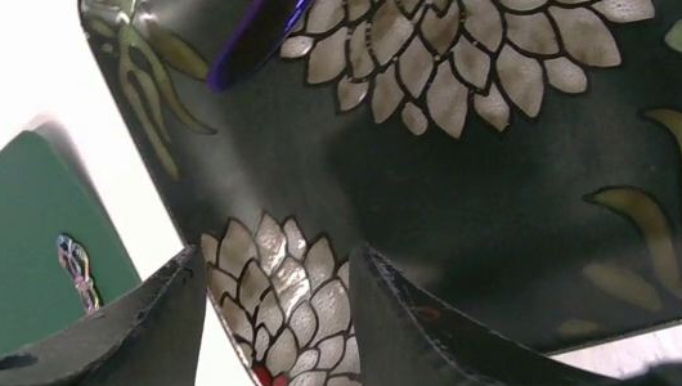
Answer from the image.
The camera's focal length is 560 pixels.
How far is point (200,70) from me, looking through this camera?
22.1 cm
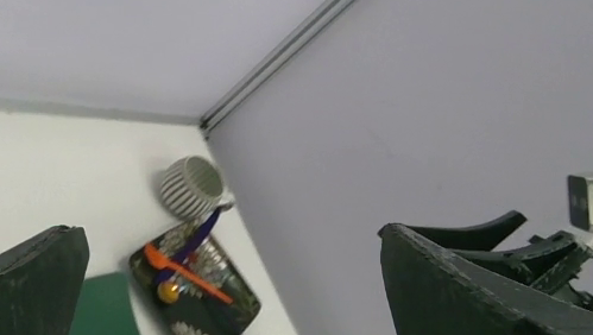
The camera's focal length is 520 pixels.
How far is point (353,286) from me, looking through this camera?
95.6 cm
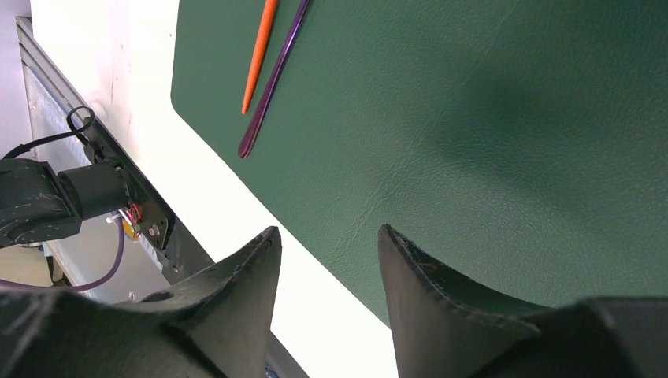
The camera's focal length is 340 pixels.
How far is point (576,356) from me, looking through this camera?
3.5 cm
